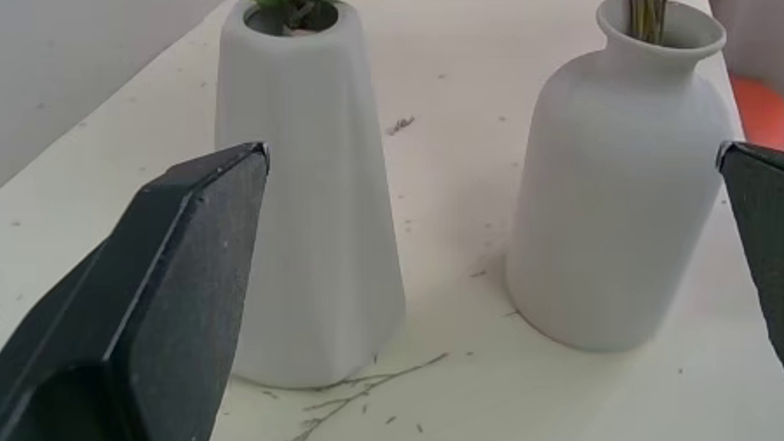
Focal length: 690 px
the taller vase at <619, 192> aperture needed: 74 mm
the taller vase at <619, 192> depth estimate: 250 mm
